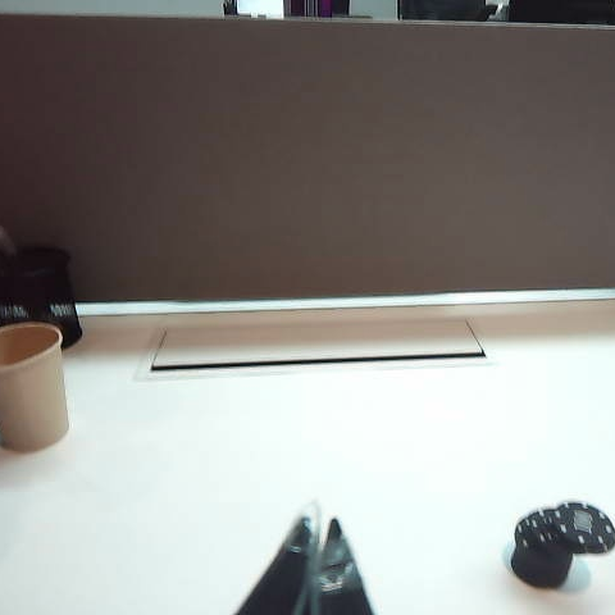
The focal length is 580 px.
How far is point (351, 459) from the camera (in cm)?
50.7
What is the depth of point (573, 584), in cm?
40.0
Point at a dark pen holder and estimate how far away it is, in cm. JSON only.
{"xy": [33, 291], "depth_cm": 61.4}
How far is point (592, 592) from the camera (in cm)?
39.5
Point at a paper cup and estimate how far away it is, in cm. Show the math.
Pixel: (24, 400)
Endpoints: (8, 325), (18, 449)
Apparent size = sqrt((18 - 8)^2 + (449 - 325)^2) = 124 px
Physical size: about 10.7 cm
Depth = focal length * physical size / apparent size = 580 * 10.7 / 124 = 50.0 cm
